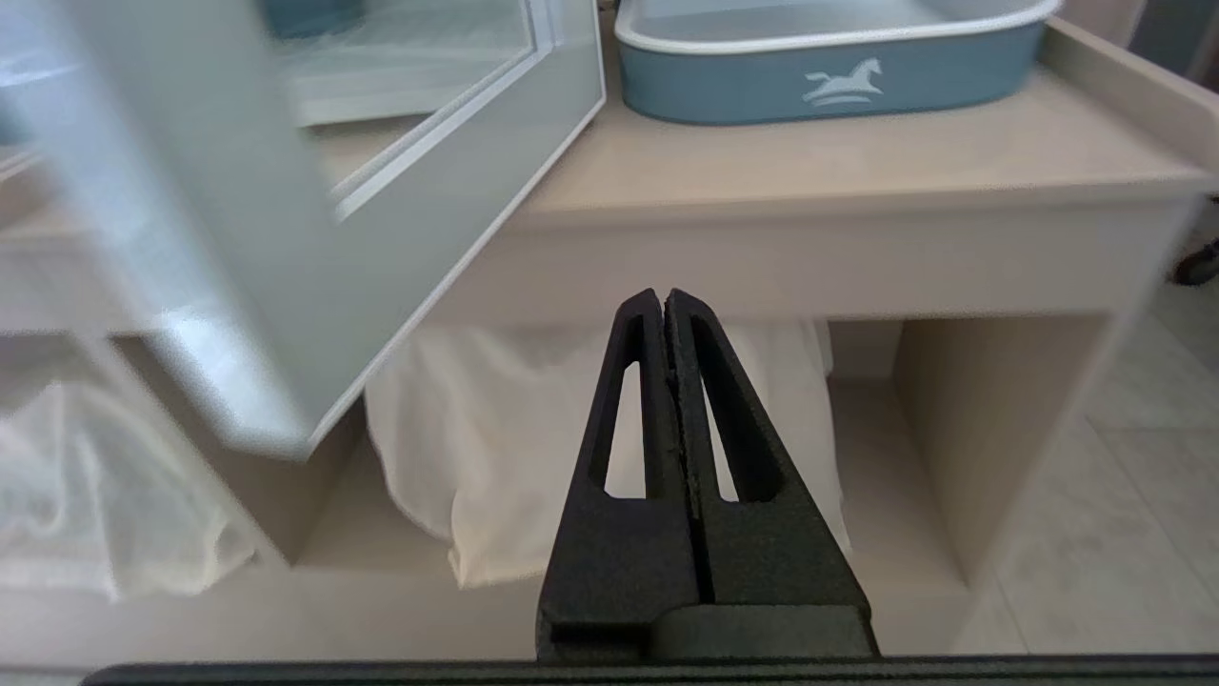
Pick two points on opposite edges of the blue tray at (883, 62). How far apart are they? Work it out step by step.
Physical size ≈ 31.6 cm
Edge pixels: (621, 62), (1033, 62)
Apparent size = 1033 − 621 = 412 px
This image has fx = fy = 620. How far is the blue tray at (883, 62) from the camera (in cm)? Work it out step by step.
Distance from the camera = focal length × physical size / apparent size = 620 × 31.6 / 412 = 47.6 cm
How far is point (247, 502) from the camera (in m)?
0.708
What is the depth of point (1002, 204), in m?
0.382
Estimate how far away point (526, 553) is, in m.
0.737
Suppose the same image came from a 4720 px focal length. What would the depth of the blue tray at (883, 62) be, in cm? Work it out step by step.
Distance from the camera = focal length × physical size / apparent size = 4720 × 31.6 / 412 = 362.0 cm
